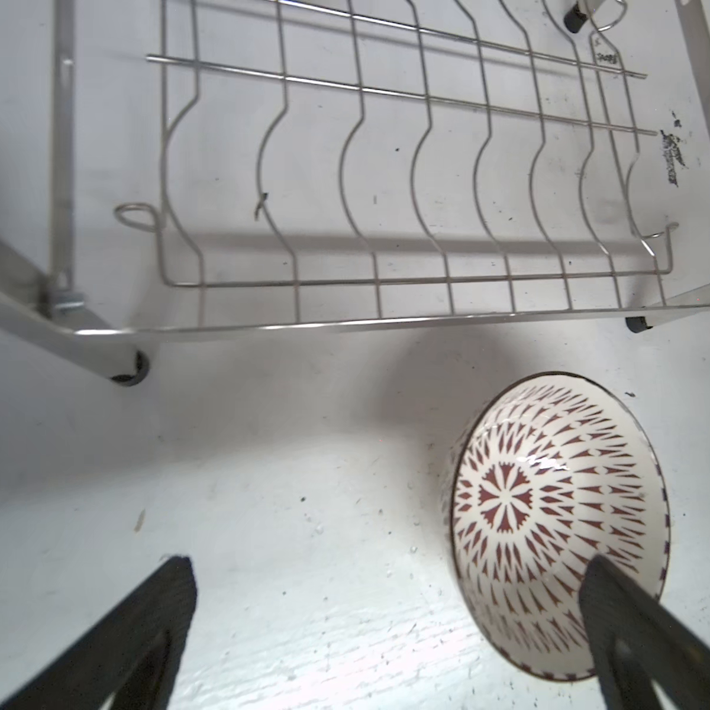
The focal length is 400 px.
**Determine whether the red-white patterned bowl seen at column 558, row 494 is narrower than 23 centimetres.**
yes

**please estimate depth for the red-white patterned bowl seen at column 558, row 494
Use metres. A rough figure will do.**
0.22 metres or so.

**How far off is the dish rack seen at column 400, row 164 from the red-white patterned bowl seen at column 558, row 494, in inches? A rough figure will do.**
Roughly 8 inches in a straight line.

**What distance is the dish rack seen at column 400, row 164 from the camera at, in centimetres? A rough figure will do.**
About 24 centimetres from the camera.

